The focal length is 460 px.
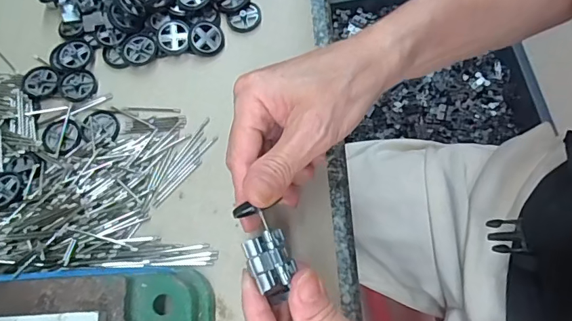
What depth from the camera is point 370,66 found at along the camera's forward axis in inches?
9.76

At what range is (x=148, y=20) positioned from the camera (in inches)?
14.40

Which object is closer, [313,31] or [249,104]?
[249,104]

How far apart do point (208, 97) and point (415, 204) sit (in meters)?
0.251

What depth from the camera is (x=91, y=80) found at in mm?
353

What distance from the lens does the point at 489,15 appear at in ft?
0.977

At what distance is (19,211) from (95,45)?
0.140 meters

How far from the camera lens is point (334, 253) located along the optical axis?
302mm

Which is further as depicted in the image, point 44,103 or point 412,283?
point 412,283

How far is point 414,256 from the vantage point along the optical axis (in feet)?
1.584

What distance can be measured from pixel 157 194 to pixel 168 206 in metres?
0.012

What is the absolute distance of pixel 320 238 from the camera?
30.6cm

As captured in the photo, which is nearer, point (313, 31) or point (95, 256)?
point (95, 256)

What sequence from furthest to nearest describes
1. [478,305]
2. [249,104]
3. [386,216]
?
[386,216], [478,305], [249,104]

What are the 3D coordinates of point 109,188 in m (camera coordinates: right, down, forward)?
(-0.121, 0.019, 0.314)

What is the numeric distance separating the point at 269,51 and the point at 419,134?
55.4 cm

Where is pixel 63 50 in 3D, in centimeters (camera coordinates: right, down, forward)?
(-17.4, -8.6, 35.8)

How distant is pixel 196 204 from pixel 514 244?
0.247 m

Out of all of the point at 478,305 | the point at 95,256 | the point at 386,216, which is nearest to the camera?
the point at 95,256

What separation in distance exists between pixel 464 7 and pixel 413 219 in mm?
249

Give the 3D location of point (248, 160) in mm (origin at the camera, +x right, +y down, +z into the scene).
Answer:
(-21, 0, 251)

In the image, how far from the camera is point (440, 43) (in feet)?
0.938

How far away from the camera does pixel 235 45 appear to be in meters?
0.361
